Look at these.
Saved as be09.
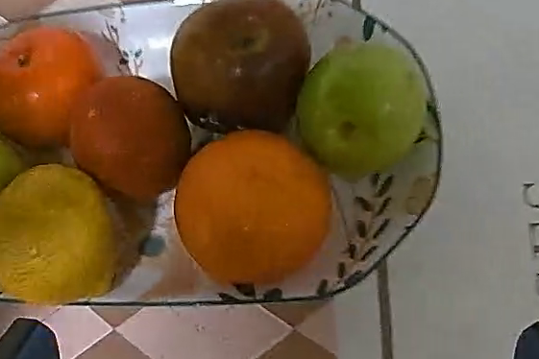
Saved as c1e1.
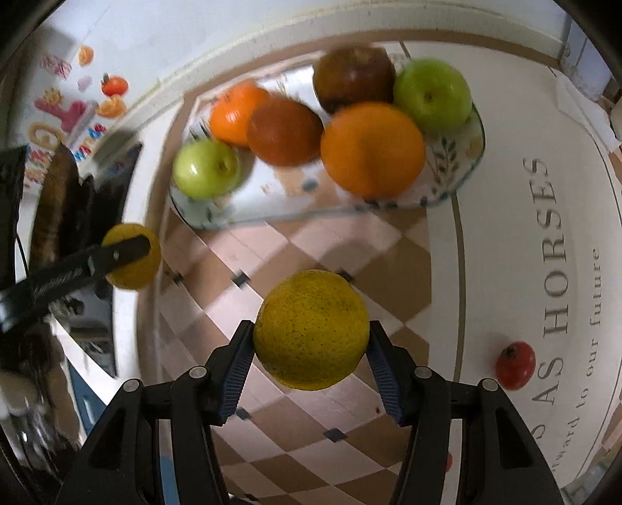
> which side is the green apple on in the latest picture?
left
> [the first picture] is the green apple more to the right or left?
right
